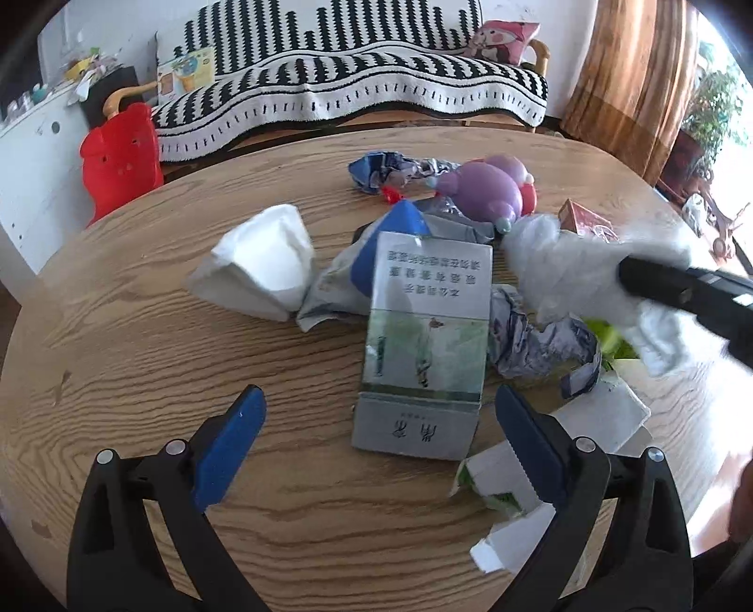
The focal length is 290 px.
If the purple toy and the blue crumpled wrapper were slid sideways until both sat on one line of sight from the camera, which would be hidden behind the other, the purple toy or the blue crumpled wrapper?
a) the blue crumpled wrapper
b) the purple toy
a
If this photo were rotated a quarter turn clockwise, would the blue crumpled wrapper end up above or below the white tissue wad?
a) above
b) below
b
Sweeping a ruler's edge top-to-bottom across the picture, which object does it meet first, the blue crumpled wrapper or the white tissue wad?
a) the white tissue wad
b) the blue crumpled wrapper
b
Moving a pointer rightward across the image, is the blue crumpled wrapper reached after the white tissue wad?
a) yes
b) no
a
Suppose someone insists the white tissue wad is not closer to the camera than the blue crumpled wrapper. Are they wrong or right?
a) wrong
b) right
a
